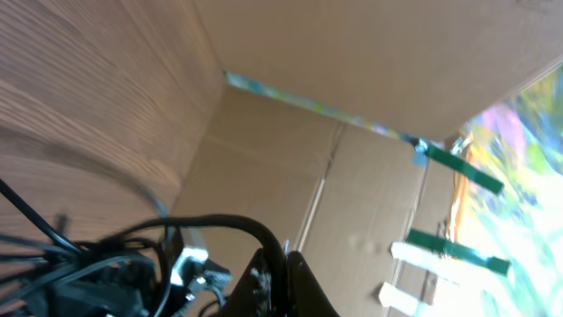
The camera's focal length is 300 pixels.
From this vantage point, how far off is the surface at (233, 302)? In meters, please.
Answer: 0.061 m
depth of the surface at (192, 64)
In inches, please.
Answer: 31.3 in
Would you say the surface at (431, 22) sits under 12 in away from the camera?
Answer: no
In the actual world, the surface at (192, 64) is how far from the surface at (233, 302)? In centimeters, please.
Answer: 81.9 cm
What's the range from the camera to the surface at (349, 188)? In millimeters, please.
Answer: 956 mm
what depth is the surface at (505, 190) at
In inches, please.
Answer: 35.9 in
